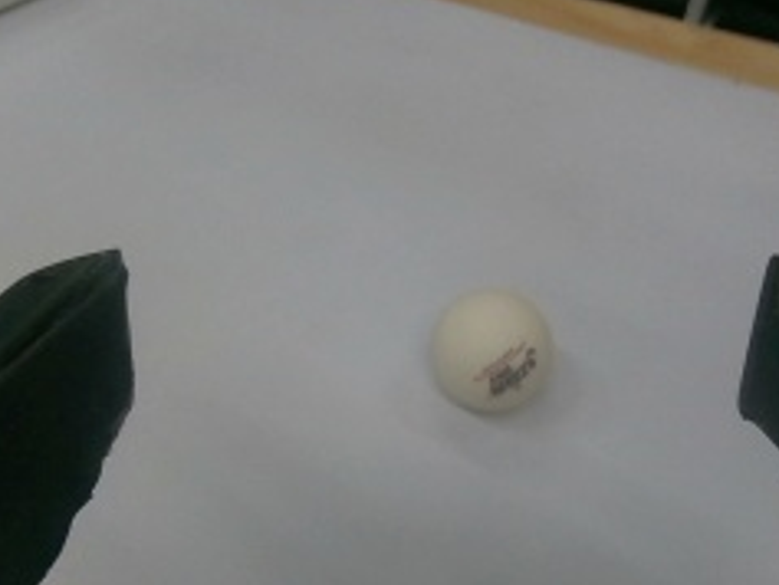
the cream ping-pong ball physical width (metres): 0.04
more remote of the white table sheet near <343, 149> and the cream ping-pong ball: white table sheet
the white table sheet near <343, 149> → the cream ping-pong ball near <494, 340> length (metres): 0.16
